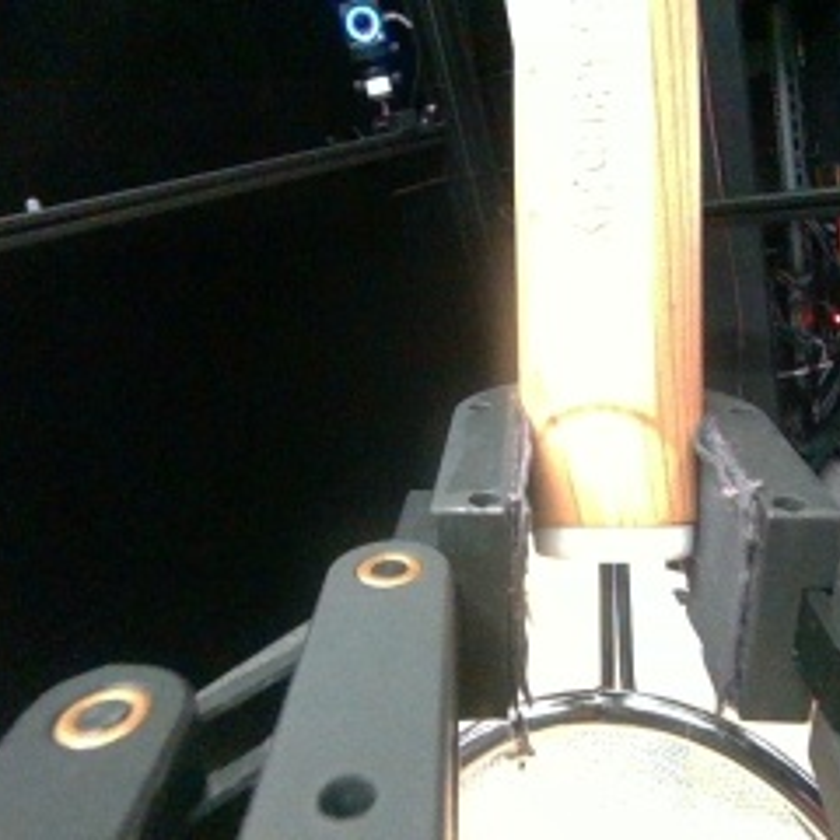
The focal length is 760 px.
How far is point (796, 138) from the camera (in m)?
1.754
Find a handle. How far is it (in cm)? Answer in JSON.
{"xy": [603, 264], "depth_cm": 9.6}
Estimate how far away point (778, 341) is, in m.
1.708
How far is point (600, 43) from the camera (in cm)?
9.5
